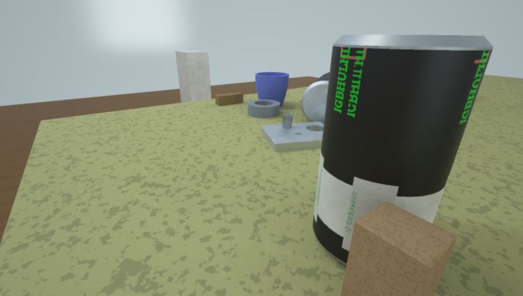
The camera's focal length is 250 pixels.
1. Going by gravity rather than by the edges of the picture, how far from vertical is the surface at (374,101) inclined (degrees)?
0°
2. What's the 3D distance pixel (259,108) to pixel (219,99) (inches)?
4 inches
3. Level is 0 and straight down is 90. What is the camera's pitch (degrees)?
23°
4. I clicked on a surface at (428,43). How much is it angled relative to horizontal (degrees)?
46°
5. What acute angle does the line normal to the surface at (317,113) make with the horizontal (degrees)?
0°
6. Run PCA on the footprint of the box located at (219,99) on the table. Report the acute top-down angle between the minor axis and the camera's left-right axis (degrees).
57°
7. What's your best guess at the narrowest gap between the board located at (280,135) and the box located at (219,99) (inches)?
6 inches
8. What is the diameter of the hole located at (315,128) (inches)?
1 inch
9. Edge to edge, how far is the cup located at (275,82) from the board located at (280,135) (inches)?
5 inches
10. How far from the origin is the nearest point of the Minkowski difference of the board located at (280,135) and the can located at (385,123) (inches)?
4 inches
